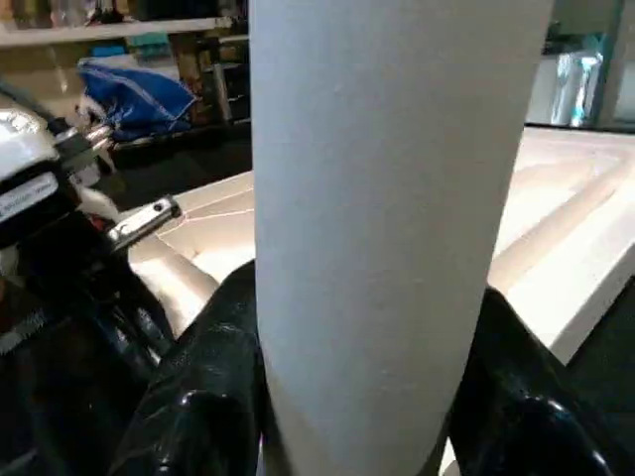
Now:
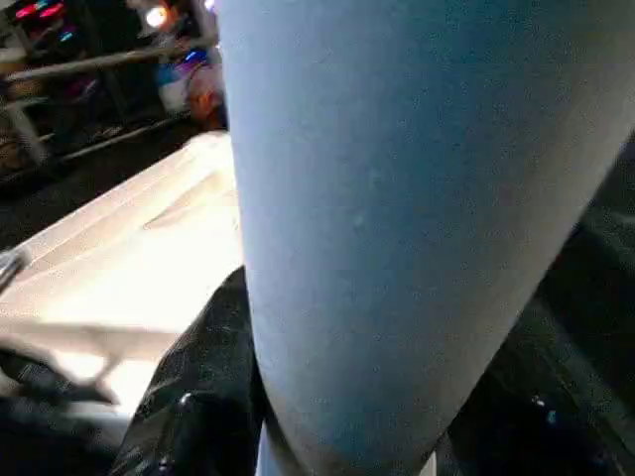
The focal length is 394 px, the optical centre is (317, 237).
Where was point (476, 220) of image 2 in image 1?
moved
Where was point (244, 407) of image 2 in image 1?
on the gripper
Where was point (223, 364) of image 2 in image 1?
on the gripper
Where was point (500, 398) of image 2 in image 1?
on the gripper
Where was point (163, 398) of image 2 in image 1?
on the gripper
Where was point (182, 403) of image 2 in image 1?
on the gripper
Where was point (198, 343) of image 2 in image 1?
on the gripper
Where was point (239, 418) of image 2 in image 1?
on the gripper
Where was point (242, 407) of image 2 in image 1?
on the gripper
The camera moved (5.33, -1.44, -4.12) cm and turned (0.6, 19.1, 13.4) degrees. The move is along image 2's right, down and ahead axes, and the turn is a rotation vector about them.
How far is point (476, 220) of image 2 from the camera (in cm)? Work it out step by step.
In image 1: it moved, so can't triangulate
Estimated depth ≈ 4.6 cm
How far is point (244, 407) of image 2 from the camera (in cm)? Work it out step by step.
In image 1: it moves with the camera, so can't triangulate
Estimated depth ≈ 6.5 cm
